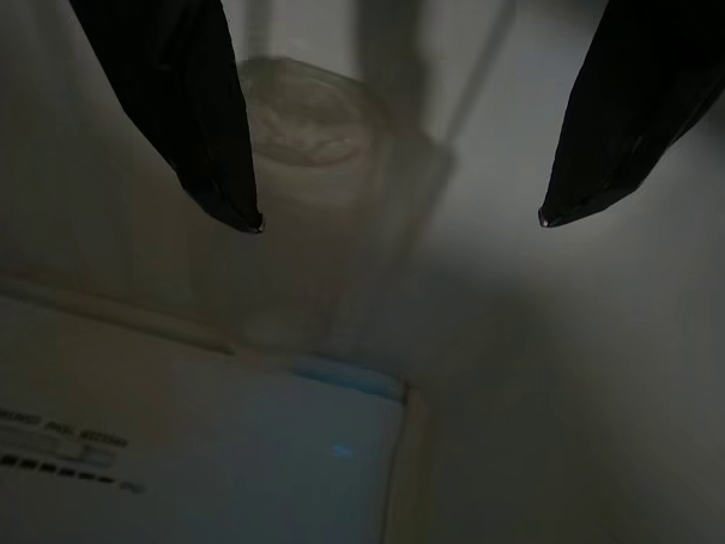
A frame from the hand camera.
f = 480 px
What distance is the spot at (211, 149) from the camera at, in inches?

3.1 inches

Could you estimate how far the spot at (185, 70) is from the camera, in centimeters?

6.7 centimeters

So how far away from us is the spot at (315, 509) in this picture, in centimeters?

24.2 centimeters

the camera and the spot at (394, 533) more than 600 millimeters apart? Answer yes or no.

no

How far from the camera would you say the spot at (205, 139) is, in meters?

0.075 meters

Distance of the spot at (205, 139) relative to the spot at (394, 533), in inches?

9.2 inches

